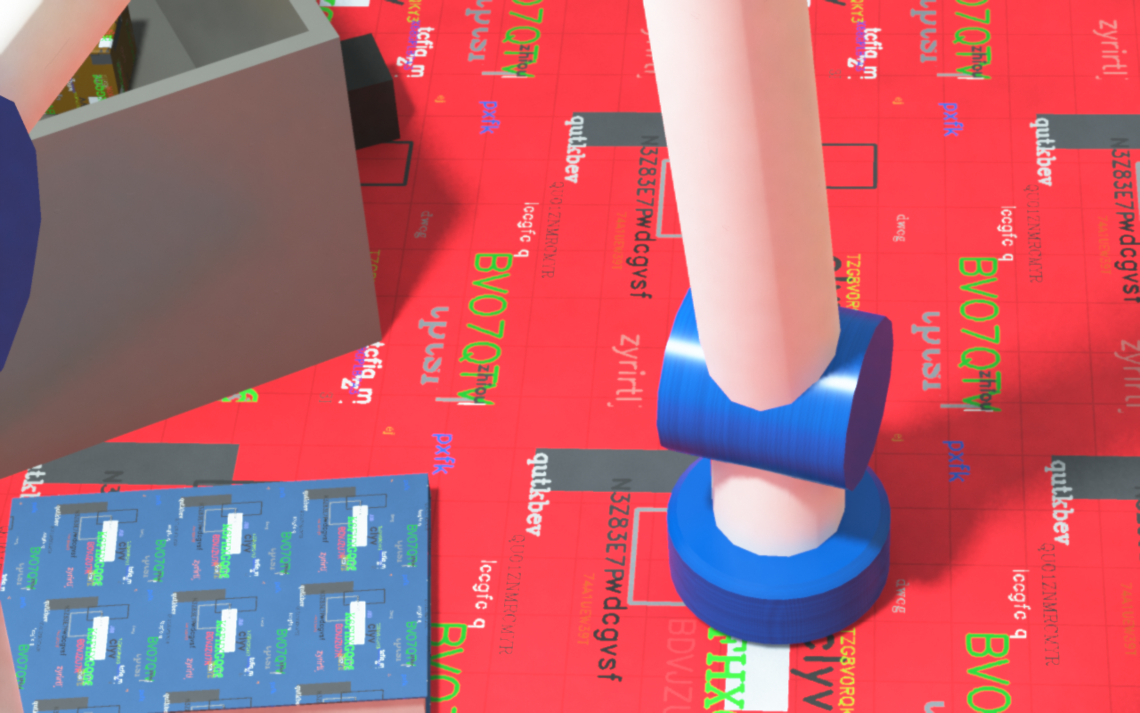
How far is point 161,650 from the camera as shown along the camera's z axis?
1242 mm

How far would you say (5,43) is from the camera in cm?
59.6

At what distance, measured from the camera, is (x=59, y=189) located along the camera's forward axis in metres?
1.246

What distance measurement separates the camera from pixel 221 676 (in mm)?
1231

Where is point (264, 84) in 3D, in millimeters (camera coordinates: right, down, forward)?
(-121, -107, 1256)

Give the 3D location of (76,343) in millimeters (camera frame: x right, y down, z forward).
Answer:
(-202, -5, 1302)

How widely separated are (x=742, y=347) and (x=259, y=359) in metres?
0.290

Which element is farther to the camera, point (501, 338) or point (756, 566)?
point (501, 338)

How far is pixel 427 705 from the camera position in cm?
123.4

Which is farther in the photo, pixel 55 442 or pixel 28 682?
pixel 55 442

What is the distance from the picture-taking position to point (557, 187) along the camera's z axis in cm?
144.1

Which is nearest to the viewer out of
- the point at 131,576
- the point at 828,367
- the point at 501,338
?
the point at 828,367

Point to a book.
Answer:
[223,598]

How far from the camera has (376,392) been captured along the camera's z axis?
4.448 ft

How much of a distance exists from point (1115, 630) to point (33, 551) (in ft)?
1.417

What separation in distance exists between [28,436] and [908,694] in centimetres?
38.2

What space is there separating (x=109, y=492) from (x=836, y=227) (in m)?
0.345

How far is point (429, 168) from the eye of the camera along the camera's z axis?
1.455 m
